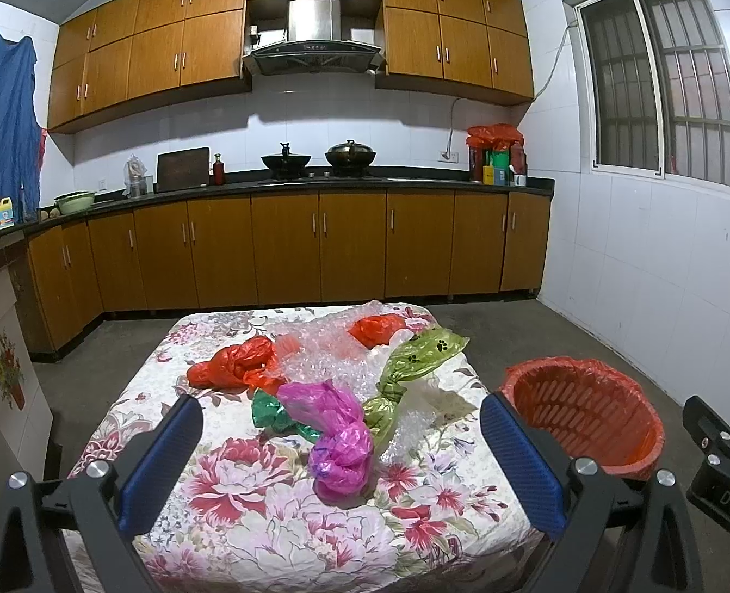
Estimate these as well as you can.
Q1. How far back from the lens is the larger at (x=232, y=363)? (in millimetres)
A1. 435 mm

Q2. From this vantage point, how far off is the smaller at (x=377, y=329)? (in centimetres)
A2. 46.1 cm

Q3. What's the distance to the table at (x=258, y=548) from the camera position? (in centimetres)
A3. 21.6 cm

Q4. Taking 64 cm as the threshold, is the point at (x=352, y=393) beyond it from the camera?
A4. no

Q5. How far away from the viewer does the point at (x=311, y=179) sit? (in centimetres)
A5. 177.7 cm

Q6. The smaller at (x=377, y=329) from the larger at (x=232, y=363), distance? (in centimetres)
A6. 21.0 cm

